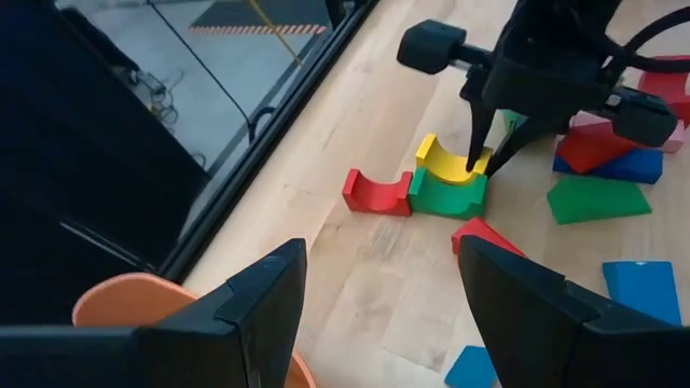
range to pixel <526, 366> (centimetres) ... 7
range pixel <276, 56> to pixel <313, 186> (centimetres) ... 212
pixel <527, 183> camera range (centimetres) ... 30
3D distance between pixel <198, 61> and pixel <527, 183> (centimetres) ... 270
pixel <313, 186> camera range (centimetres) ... 37
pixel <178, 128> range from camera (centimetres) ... 208
